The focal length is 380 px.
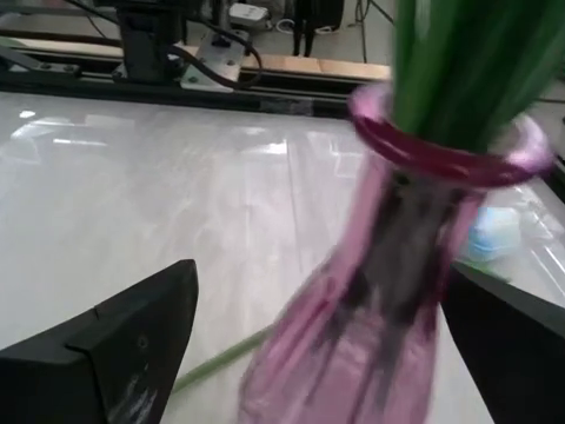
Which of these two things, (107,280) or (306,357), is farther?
(107,280)

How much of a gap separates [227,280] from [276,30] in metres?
2.93

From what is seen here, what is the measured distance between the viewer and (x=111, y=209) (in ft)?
0.81

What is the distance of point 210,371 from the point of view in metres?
0.17

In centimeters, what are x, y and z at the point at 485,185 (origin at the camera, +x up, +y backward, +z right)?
(0.5, -6.9, 3.7)

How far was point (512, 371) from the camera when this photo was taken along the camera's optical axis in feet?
0.25

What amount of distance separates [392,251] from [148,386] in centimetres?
5.8

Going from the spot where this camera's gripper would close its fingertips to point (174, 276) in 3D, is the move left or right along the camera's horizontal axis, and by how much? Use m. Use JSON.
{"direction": "left", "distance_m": 0.037}

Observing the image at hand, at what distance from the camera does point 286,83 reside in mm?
400

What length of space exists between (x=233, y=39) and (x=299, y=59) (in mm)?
99

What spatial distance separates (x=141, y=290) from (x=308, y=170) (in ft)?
0.77

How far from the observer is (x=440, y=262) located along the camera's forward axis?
0.277 ft

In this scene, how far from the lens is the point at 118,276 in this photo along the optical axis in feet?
0.68

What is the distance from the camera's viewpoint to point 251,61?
0.43 metres

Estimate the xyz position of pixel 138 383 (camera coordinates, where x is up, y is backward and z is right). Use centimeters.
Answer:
(-3.3, -7.2, -2.8)

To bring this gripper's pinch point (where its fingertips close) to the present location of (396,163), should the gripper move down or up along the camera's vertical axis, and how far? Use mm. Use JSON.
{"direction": "up", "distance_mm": 28}

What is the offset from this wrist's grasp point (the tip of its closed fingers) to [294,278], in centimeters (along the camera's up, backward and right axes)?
(-1.9, -11.0, -0.4)

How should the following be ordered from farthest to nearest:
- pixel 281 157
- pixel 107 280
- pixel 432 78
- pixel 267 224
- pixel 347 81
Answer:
pixel 347 81, pixel 281 157, pixel 267 224, pixel 107 280, pixel 432 78

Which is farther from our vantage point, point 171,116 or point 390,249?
point 171,116

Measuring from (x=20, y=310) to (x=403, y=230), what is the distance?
0.19 metres

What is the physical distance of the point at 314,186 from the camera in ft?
0.95

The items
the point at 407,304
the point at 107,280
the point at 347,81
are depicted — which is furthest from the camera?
the point at 347,81

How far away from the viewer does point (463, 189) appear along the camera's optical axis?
7.1 cm

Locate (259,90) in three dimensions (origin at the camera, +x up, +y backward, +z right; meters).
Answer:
(0.120, -0.375, -0.023)

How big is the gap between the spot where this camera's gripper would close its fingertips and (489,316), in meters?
0.04

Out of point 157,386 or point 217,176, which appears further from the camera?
point 217,176

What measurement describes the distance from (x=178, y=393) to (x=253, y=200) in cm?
13.9
